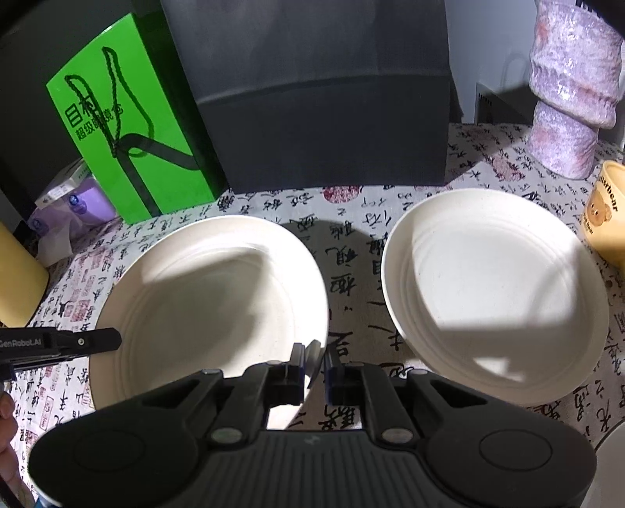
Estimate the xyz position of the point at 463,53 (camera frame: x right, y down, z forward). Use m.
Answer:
(0.741, -1.132, 0.951)

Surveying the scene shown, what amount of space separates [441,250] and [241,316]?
6.99 inches

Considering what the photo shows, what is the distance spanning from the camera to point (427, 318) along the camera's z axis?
205mm

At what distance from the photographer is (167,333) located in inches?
7.99

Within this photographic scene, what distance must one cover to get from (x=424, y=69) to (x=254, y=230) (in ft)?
0.68

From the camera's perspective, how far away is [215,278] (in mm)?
218

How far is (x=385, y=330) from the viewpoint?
211 mm

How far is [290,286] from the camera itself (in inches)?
7.54

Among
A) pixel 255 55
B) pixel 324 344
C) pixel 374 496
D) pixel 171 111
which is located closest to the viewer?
pixel 374 496

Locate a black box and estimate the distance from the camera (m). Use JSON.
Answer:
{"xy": [328, 117], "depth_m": 0.254}

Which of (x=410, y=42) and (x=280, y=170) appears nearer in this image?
(x=410, y=42)

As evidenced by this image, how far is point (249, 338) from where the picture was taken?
18.7 cm

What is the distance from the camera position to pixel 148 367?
19.0 centimetres

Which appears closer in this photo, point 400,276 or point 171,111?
point 400,276

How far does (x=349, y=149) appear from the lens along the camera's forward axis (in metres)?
0.28

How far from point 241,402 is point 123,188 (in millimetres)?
405

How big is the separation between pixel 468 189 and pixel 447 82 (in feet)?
0.34

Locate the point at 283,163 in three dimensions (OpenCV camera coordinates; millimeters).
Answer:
(-33, -134, 310)
